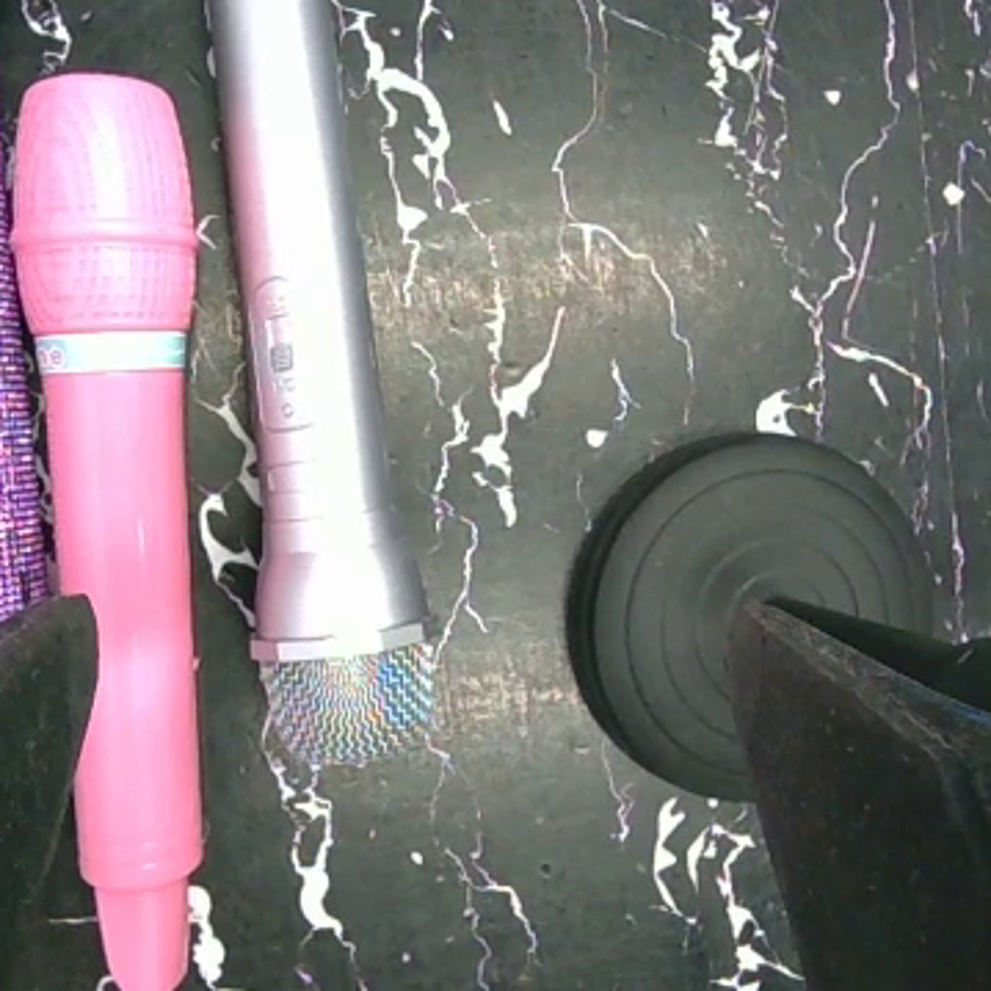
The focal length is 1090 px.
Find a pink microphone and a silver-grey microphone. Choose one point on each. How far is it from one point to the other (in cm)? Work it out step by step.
Pink microphone: at (103, 200), depth ≈ 25.1 cm
Silver-grey microphone: at (343, 625), depth ≈ 26.3 cm
Gap across the image ≈ 11.4 cm
Depth gap = 26.3 − 25.1 = 1.2 cm
Distance = √(gap across the image² + depth gap²) = √(11.4² + 1.2²) = 11.5 cm
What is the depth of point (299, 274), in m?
0.27
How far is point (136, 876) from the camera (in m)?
0.27
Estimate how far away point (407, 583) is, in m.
0.27
